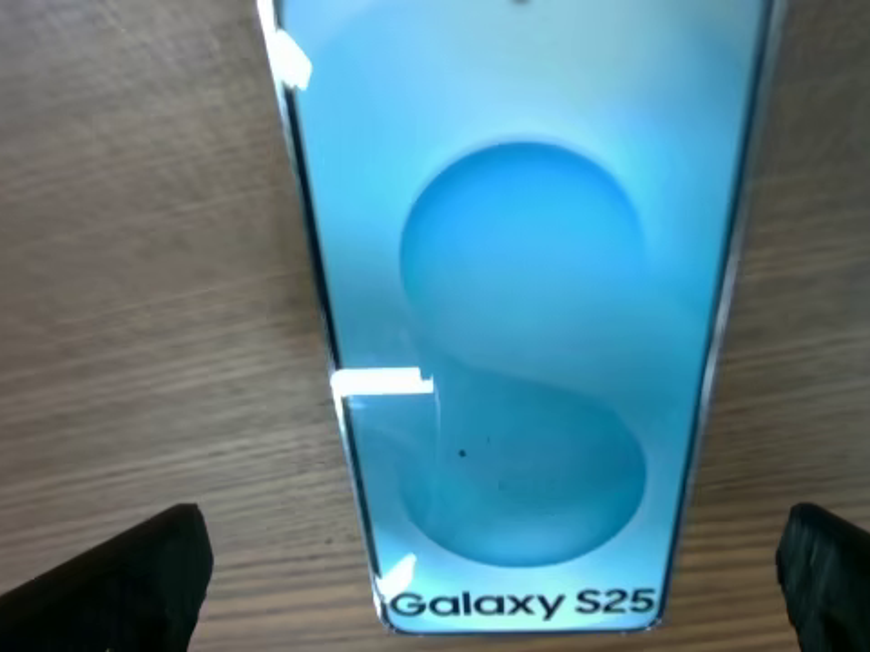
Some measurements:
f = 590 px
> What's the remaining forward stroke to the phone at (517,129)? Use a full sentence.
The approach-axis offset between the TCP and the phone at (517,129) is 0.018 m.
